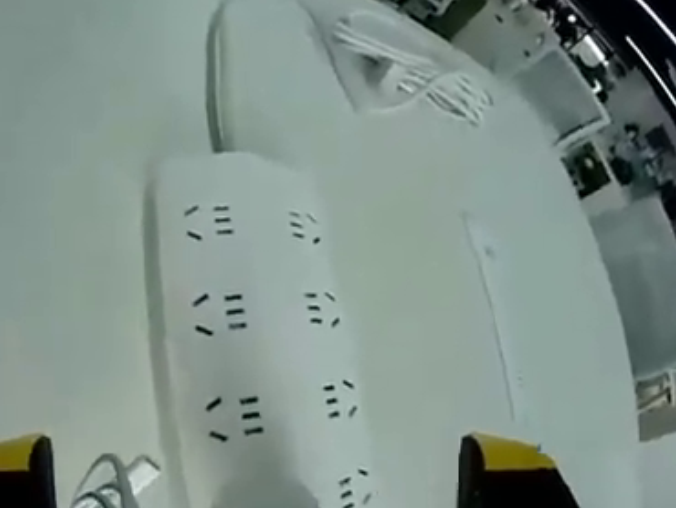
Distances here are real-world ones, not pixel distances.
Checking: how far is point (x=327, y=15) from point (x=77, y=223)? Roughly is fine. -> Approximately 41 cm.
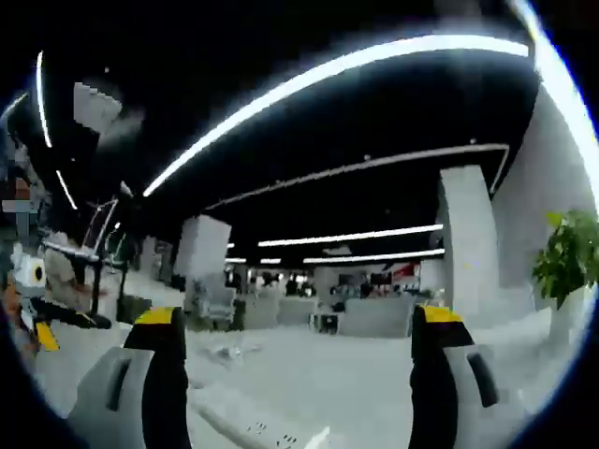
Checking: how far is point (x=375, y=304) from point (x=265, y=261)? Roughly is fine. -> Approximately 400 cm.
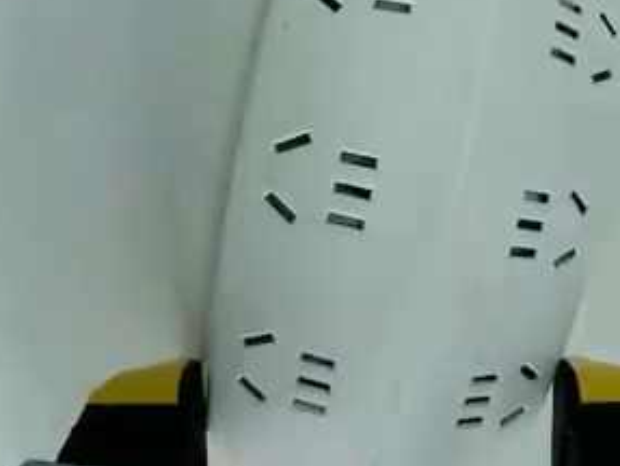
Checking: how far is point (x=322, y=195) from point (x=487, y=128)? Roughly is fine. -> Approximately 4 cm.
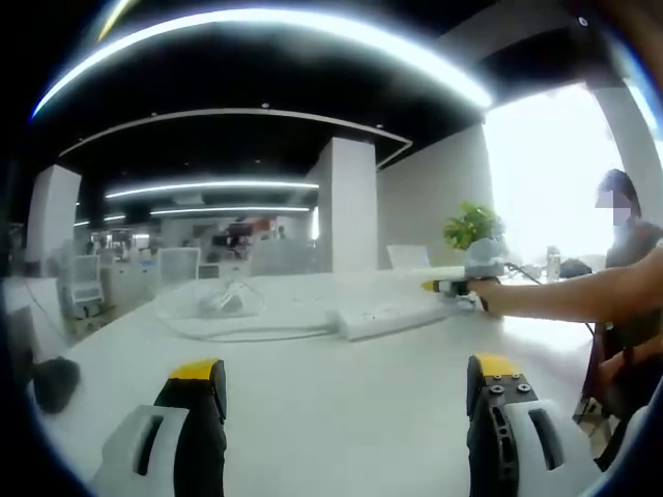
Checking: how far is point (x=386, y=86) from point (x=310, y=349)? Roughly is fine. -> Approximately 264 cm.
